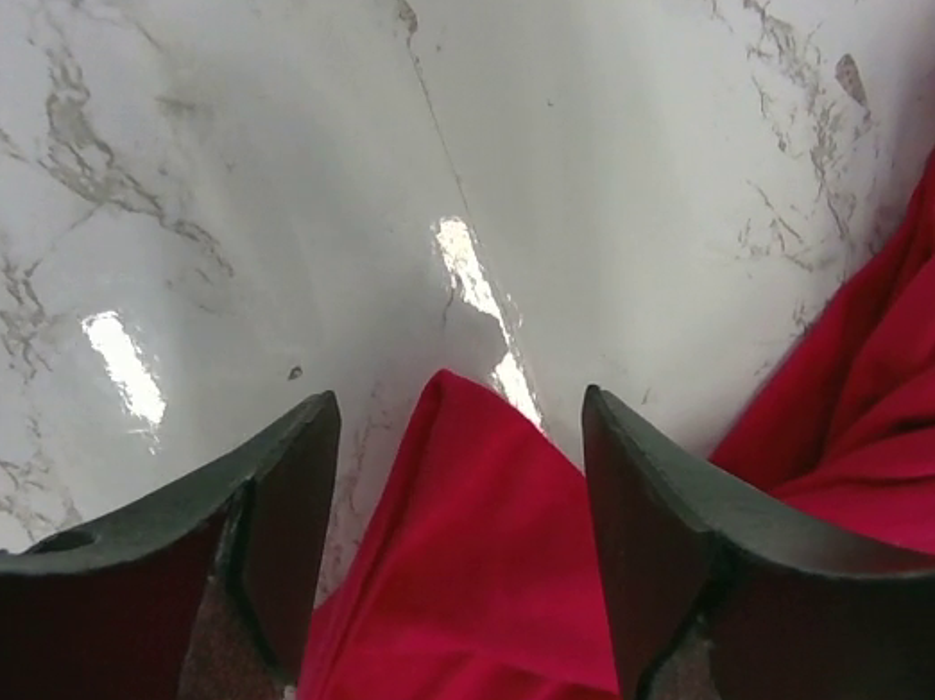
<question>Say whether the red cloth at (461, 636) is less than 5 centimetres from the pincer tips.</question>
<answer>no</answer>
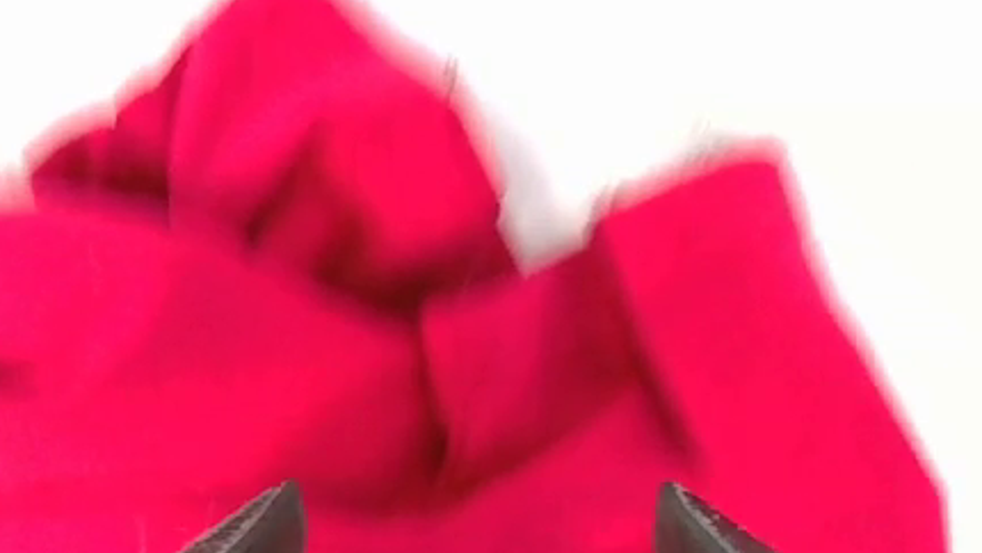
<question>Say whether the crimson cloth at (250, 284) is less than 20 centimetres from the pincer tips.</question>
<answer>yes</answer>
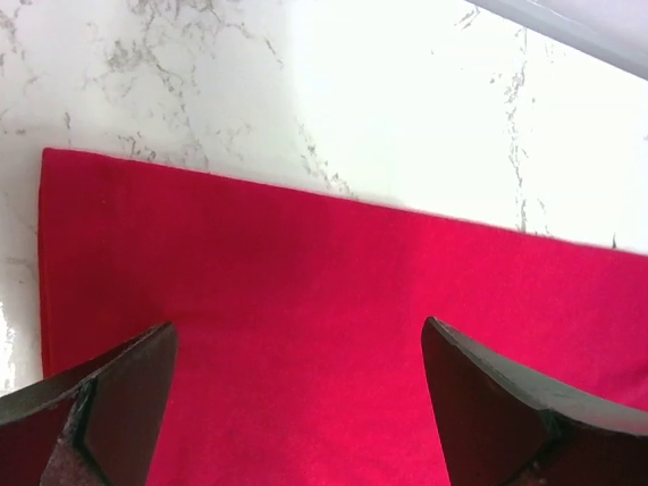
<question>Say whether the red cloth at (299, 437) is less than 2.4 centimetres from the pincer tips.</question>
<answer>no</answer>
